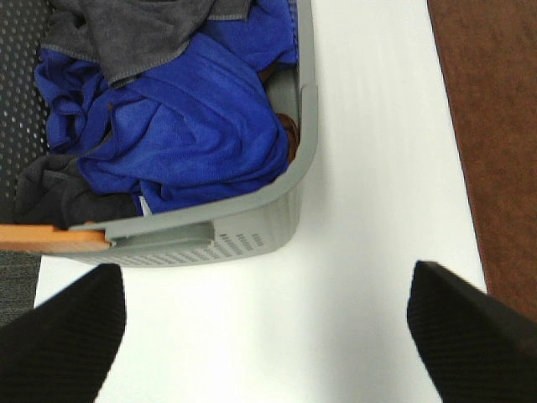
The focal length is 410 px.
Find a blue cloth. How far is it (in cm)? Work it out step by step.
Location: (198, 138)
Edges: (49, 136), (273, 113)
Size in pixels = sqrt((273 - 49)^2 + (136 - 113)^2) = 225 px
True size ≈ 21.8 cm
Depth = focal length * true size / size in pixels = 410 * 21.8 / 225 = 39.7 cm
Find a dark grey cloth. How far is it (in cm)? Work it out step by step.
Location: (54, 195)
Edges: (17, 186), (133, 200)
Size in pixels = sqrt((133 - 17)^2 + (200 - 186)^2) = 117 px
True size ≈ 9.6 cm
Depth = focal length * true size / size in pixels = 410 * 9.6 / 117 = 33.6 cm
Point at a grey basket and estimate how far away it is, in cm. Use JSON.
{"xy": [252, 224], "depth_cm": 26.7}
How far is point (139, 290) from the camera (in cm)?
41.0
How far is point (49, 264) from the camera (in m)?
0.429
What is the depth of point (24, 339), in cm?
7.8
